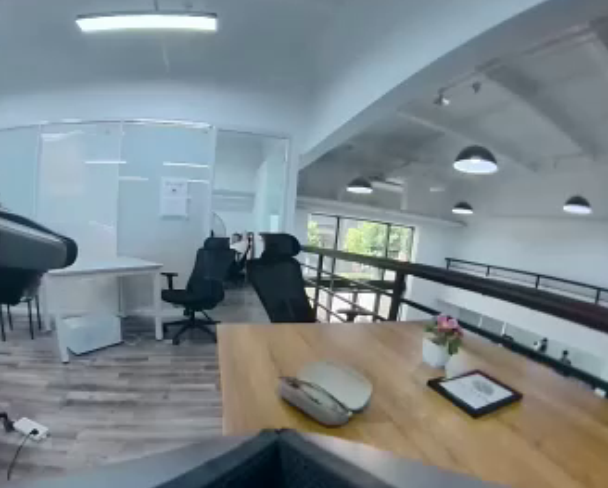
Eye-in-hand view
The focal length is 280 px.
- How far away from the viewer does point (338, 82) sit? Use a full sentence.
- Point (338, 82) sits 2.74 m from the camera.
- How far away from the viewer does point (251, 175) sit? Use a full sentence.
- Point (251, 175) sits 3.80 m from the camera.
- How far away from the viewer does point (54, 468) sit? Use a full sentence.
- Point (54, 468) sits 0.73 m from the camera.
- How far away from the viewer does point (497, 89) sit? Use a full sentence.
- Point (497, 89) sits 3.35 m from the camera.
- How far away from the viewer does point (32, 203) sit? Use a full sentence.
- Point (32, 203) sits 2.60 m from the camera.
